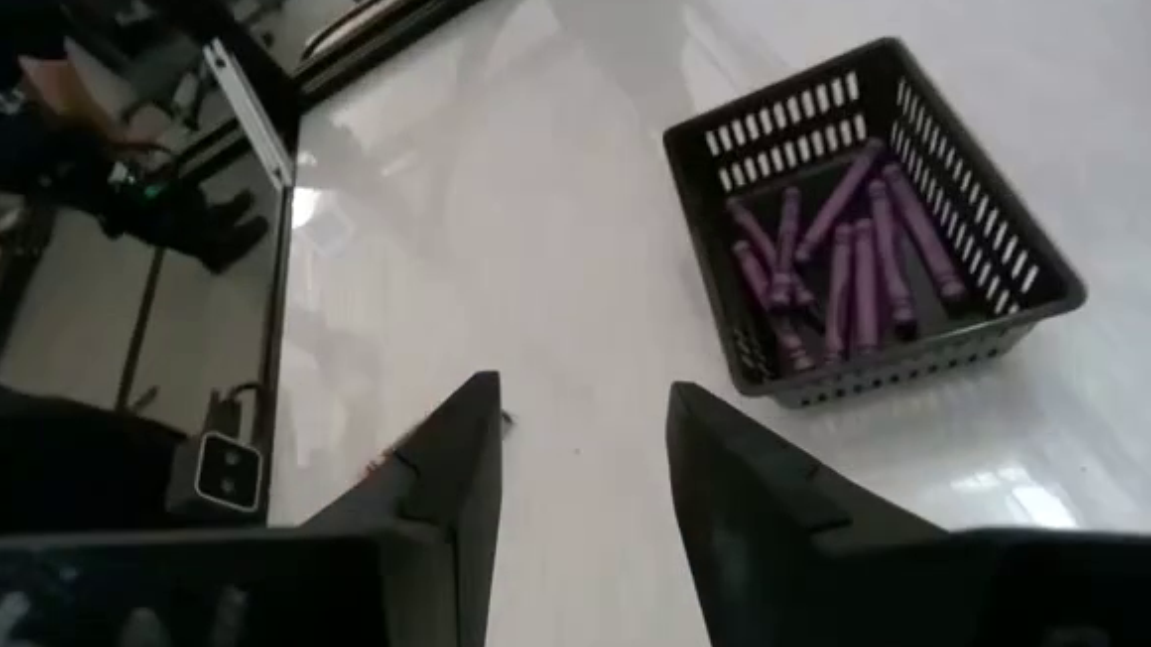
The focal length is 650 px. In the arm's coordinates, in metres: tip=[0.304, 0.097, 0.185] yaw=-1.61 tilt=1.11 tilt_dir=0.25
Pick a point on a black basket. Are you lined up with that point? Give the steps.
Black basket: pixel (878, 219)
Where the gripper would land if lowered vertically: (804, 626)
Error right in the picture ≈ 0.078 m
Error up in the picture ≈ 0.160 m
Picture right, in the arm's axes = (cos(yaw), sin(yaw)) = (cos(-1.61), sin(-1.61)) = (-0.039, -0.999)
Picture up, in the arm's axes = (-sin(yaw), cos(yaw)) = (0.999, -0.039)
Move = error right × picture right + error up × picture up = 0.078 × (-0.039, -0.999) + 0.160 × (0.999, -0.039) = (0.157, -0.084) m
New position = tip + move = (0.304, 0.097) + (0.157, -0.084) = (0.461, 0.013) m
Distance to move = √(0.157² + (-0.084)²) = 0.178 m
Lined up (within 0.02 m)? 0.178 ≥ 0.02, so no
